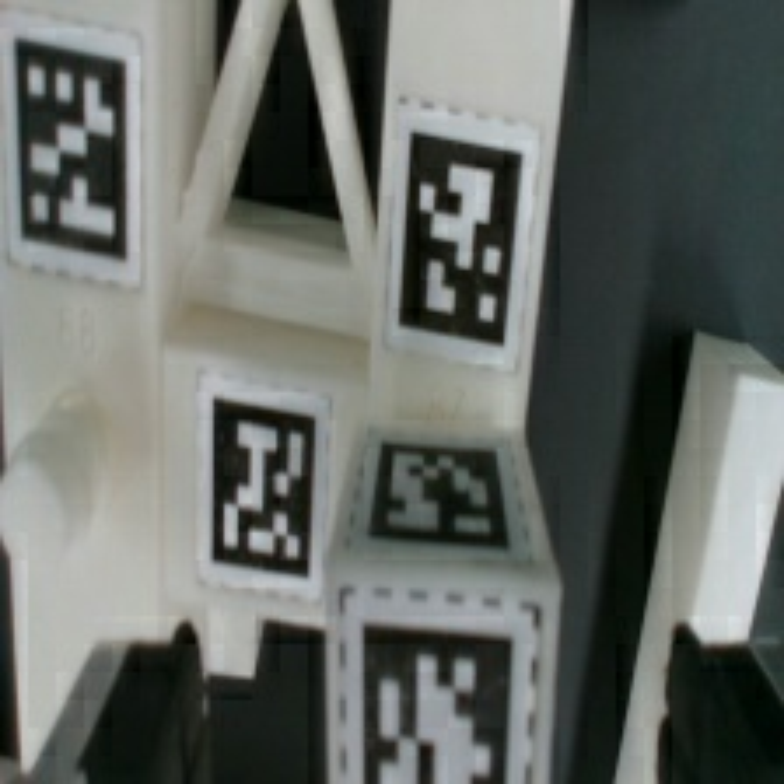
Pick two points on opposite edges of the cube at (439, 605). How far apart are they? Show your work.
Real size ≈ 2.8 cm
Edges: (330, 605), (558, 605)
Apparent size = 558 − 330 = 228 px
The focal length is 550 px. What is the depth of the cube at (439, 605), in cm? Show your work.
Distance from the camera = focal length × real size / apparent size = 550 × 2.8 / 228 = 6.8 cm
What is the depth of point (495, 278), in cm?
10.4
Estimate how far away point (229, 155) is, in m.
0.11
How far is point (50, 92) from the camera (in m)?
0.10
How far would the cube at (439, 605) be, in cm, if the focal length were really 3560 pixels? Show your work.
Distance from the camera = focal length × real size / apparent size = 3560 × 2.8 / 228 = 43.7 cm
